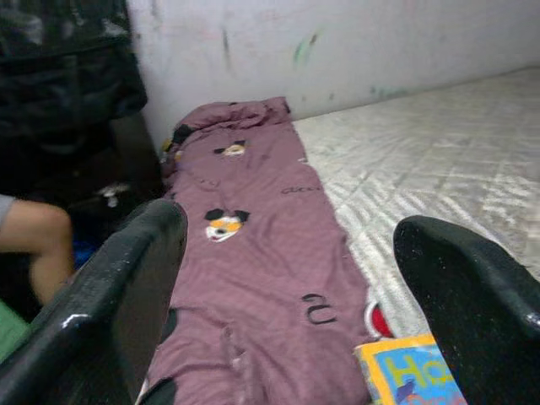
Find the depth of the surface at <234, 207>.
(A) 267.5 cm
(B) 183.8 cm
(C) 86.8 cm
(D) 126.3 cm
(C) 86.8 cm
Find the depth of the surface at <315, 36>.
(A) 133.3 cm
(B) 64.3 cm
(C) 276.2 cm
(A) 133.3 cm
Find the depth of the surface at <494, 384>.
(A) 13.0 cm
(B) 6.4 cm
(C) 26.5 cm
(B) 6.4 cm
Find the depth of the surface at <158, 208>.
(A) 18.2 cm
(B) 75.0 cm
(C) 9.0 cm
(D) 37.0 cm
(C) 9.0 cm
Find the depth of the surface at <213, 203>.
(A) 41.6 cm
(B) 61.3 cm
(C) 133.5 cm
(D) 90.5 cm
(D) 90.5 cm
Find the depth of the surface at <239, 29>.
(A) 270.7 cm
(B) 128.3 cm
(B) 128.3 cm
